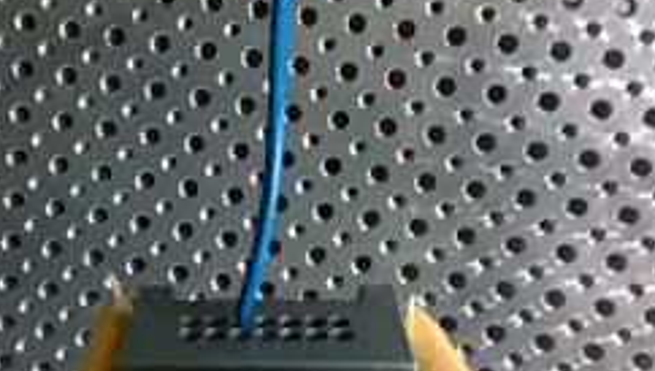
From the viewpoint of this photo, the point at 9,112 is 353 millimetres away.
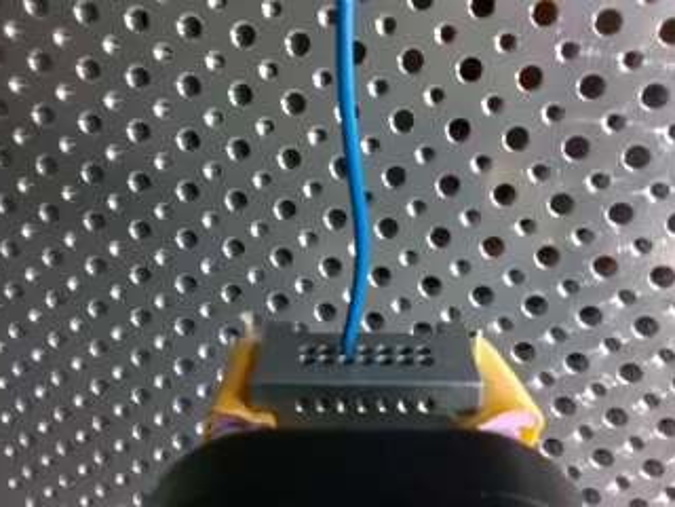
From the viewpoint of this photo, the point at 387,237 is 244 millimetres away.
